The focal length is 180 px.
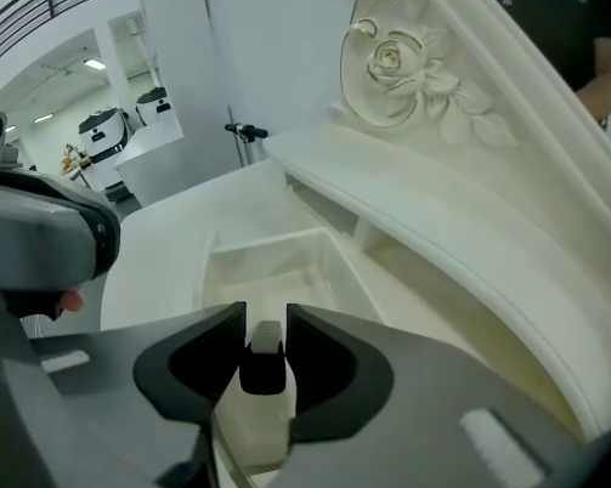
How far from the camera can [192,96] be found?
1.712ft

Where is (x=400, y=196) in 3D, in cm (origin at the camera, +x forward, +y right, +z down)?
(14.1, 7.7, -3.6)

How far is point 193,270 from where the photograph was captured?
195mm

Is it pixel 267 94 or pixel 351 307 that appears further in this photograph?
pixel 267 94

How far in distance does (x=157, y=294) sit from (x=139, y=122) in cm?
285.3

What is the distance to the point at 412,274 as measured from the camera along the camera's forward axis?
196 mm

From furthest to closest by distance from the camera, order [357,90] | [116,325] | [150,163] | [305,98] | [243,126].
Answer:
1. [150,163]
2. [243,126]
3. [305,98]
4. [357,90]
5. [116,325]

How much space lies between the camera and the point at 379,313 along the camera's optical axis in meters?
0.117

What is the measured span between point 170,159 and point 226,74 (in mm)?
458

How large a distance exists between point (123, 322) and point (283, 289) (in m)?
0.189

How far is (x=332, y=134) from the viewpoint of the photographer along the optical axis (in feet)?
0.755

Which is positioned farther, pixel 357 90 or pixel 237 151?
pixel 237 151

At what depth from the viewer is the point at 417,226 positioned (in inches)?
4.71

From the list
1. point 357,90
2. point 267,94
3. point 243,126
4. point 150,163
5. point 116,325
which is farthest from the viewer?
point 150,163

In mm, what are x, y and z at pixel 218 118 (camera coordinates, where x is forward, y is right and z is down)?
(640, -377, -561)

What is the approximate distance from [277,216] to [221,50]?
0.752m

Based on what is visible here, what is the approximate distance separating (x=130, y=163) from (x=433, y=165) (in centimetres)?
102.0

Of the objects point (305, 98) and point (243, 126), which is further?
point (243, 126)

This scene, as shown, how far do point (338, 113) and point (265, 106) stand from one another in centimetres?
32.6

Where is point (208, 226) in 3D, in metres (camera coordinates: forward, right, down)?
(0.243, -0.141, -0.023)

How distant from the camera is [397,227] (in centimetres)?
12.3

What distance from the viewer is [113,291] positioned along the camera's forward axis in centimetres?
16.2

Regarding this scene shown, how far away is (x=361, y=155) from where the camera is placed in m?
0.186
